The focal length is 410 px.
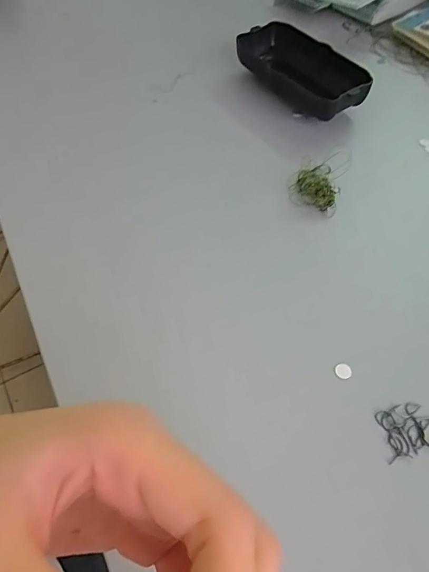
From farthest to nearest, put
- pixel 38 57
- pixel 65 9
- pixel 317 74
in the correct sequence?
1. pixel 38 57
2. pixel 65 9
3. pixel 317 74

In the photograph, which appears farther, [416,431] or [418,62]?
[418,62]

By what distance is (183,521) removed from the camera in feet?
0.305

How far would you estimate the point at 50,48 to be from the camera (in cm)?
49.1

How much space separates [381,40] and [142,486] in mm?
411

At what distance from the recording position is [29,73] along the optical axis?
52.4 cm

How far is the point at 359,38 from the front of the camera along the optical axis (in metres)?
0.370

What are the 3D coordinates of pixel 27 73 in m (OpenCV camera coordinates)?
(-0.238, -0.271, 0.520)

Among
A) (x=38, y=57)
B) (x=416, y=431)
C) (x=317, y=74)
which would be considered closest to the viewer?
(x=416, y=431)

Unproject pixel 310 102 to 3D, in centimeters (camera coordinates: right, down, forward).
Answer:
(6.6, -12.7, 28.4)

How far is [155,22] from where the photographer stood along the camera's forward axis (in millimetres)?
511

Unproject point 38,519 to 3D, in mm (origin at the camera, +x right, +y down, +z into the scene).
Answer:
(-43, 57, 99)

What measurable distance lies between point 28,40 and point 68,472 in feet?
1.733

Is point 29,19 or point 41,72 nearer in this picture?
point 29,19

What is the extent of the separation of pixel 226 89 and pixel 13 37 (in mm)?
296

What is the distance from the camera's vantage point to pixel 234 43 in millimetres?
327

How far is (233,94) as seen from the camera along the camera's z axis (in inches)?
13.22

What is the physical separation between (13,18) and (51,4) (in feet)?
0.171

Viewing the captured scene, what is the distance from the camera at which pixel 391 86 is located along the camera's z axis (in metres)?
0.328

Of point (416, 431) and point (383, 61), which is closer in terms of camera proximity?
point (416, 431)

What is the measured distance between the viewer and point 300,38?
334mm

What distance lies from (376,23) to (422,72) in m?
0.077

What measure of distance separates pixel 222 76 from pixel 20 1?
24.8 centimetres
